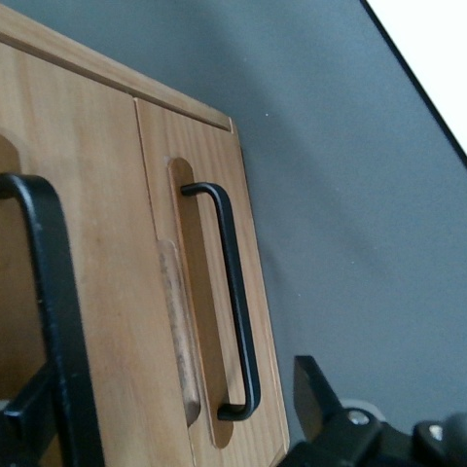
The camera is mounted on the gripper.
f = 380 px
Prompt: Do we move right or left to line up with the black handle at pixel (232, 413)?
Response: Right.

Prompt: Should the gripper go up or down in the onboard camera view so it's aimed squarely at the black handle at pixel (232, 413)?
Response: Down.

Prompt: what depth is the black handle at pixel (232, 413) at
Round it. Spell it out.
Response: Twenty-six centimetres.

